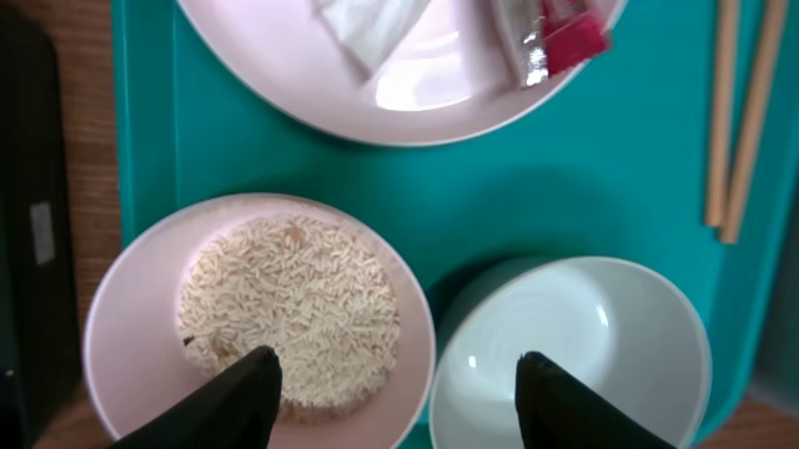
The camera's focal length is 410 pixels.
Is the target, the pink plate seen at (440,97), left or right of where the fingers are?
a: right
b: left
a: right
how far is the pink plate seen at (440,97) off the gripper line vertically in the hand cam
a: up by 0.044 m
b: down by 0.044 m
a: up by 0.044 m
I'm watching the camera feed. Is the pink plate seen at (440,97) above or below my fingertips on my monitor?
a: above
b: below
a: above
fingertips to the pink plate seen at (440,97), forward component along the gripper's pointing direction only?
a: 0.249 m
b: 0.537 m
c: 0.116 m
c: 0.116 m
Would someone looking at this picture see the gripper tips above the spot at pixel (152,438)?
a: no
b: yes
b: yes
